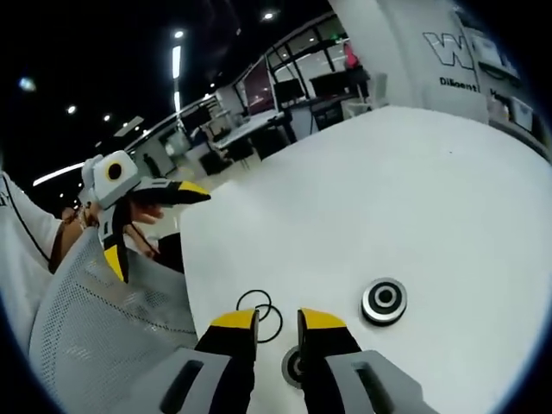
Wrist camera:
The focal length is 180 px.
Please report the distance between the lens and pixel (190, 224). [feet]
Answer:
1.4 ft
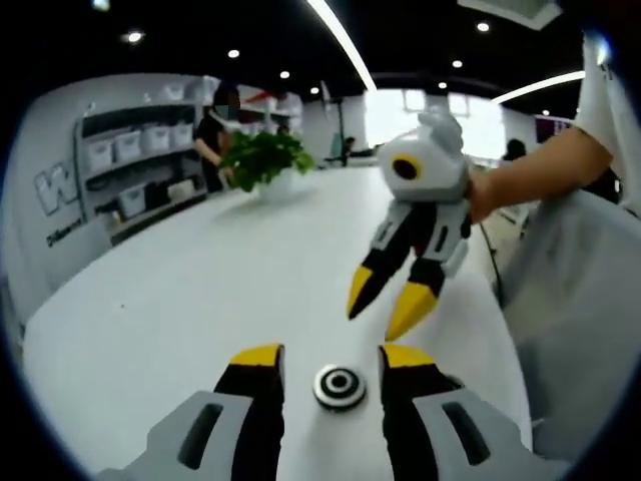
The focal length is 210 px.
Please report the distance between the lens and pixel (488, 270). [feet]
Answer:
0.9 ft
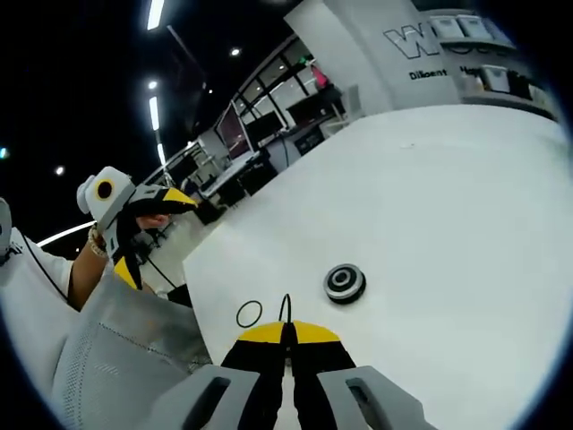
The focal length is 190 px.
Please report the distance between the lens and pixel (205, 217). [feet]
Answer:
11.8 ft
